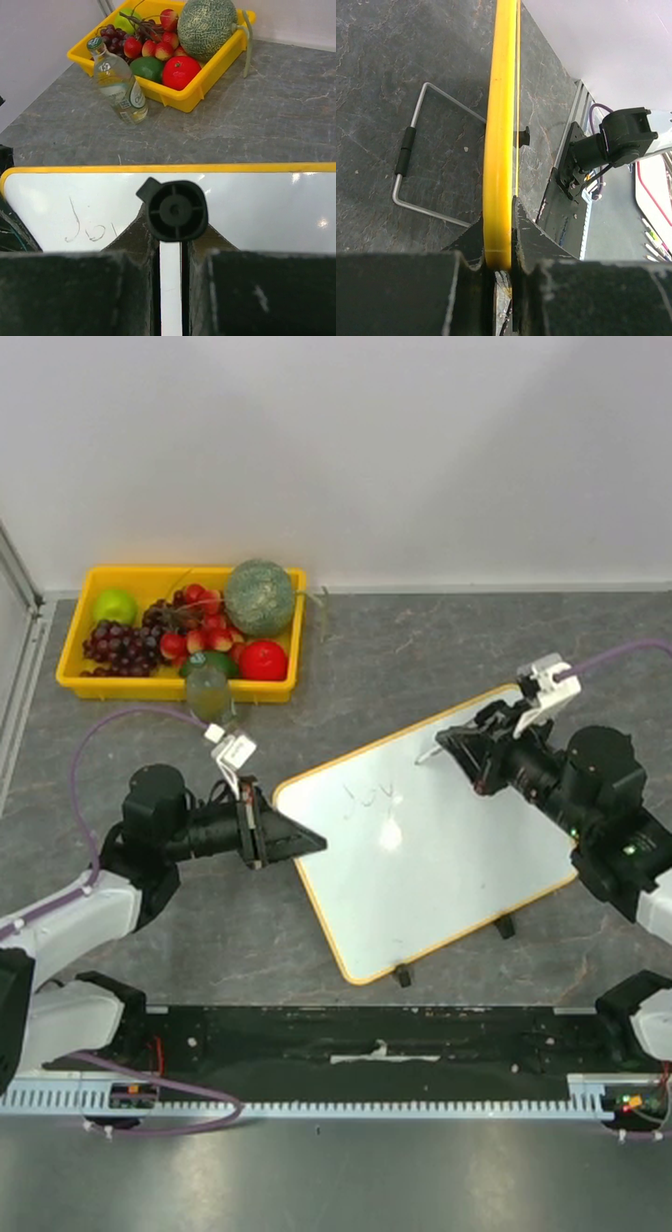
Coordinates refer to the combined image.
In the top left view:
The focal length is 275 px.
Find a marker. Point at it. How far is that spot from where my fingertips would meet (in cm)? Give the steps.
Where the fingertips would meet: at (170, 201), depth ~ 14.9 cm
Marker: at (177, 210), depth ~ 7.7 cm
Ahead = object depth - fingertip depth = 7.7 - 14.9 = -7.2 cm
Right of the fingertips ~ 0.3 cm
Down from the fingertips ~ -0.6 cm
Total distance = sqrt(ahead**2 + right**2 + down**2) = sqrt((-7.2)**2 + 0.3**2 + (-0.6)**2) = 7.2 cm
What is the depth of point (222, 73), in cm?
54.3
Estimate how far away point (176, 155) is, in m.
0.476
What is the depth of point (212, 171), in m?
0.220
